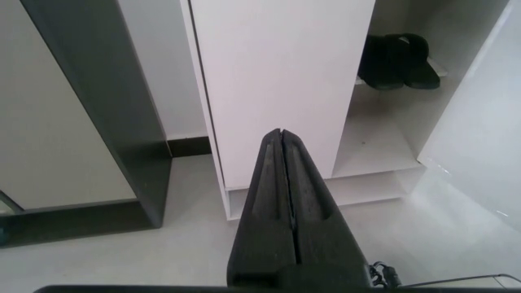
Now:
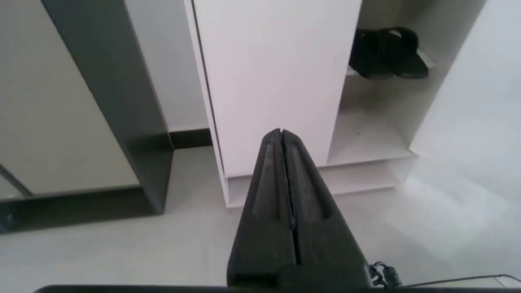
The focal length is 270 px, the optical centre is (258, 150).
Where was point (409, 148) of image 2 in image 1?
[417, 159]
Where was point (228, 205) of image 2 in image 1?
[229, 218]
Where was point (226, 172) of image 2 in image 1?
[227, 185]
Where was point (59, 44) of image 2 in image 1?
[46, 55]
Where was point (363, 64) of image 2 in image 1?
[371, 74]
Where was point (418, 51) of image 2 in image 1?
[428, 59]
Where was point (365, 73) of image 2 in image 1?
[374, 83]
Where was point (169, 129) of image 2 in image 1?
[168, 137]
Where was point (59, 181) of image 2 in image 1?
[51, 196]
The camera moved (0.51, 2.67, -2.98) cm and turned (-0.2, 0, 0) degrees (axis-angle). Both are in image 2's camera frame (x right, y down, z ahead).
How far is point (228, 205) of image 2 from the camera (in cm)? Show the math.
Match in image 1: (229, 218)
Lens distortion: small
Corrected for the turn = (229, 218) rotated by (0.2, 0, 0) degrees = (229, 217)
Disparity in y = 217 - 205 = 12 px
Pixels from centre = 217 - 150 = 67 px
Depth = (focal length * move down - pixels from centre * move ahead) / disparity = (270 * 2.67 - 67 * (-2.98)) / 12 = (720.9 - (-199.66)) / 12 = 920.56 / 12 = 76.7 cm
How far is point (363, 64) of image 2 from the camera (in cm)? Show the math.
Match in image 1: (371, 74)
Lens distortion: small
Corrected for the turn = (371, 74) rotated by (0.2, 0, 0) degrees = (371, 73)
Disparity in y = 73 - 64 = 9 px, too small to triangulate
Depth: about 57.4 cm
